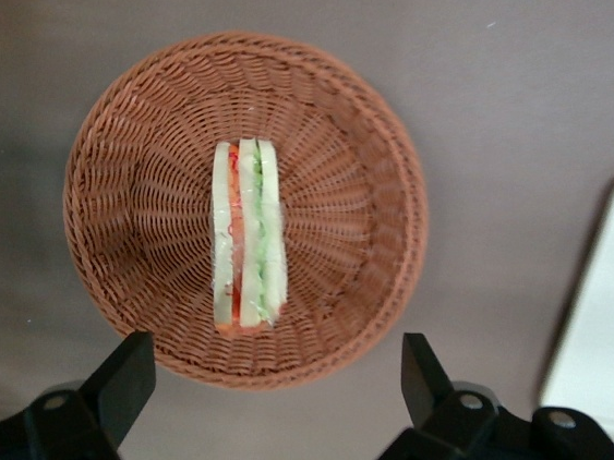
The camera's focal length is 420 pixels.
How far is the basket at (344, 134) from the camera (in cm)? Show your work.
Physical size ~ 28.8 cm
Edges: (100, 98), (392, 321)
Size in the image = sqrt((392 - 100)**2 + (321 - 98)**2) = 367 px
Depth = focal length * physical size / size in the image = 420 * 28.8 / 367 = 33.0 cm
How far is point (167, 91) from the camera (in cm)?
34.2
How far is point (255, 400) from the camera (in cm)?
42.8
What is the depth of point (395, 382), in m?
0.417
